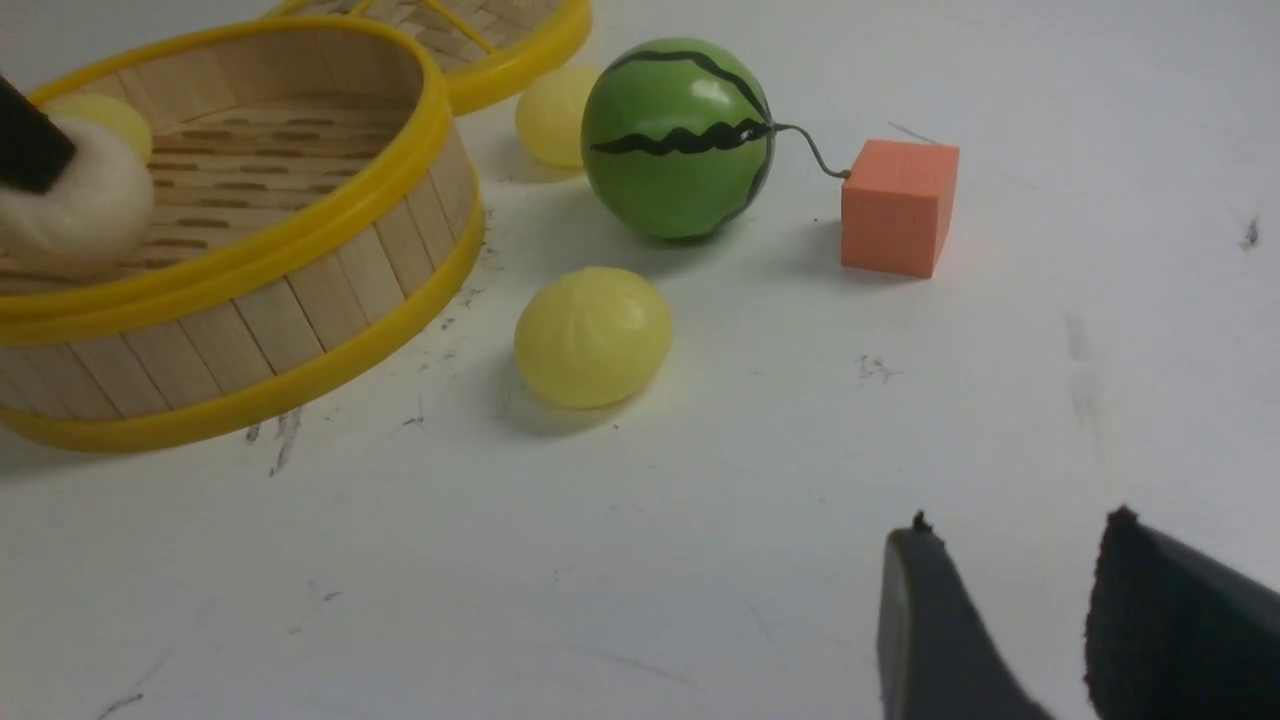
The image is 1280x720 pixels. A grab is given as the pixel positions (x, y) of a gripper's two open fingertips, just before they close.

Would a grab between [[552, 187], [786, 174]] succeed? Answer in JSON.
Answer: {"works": false, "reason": "slips"}

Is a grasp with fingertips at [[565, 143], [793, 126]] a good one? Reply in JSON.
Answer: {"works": true}

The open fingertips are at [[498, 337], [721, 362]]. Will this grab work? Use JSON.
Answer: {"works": true}

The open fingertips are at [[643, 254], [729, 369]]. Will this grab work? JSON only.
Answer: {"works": false, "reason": "slips"}

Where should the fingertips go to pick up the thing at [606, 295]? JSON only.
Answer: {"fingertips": [[504, 399], [686, 315]]}

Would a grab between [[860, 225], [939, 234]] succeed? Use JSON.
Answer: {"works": false, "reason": "too_narrow"}

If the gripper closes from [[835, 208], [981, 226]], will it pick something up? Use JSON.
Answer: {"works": true}

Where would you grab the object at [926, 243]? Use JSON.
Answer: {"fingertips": [[825, 220], [978, 239]]}

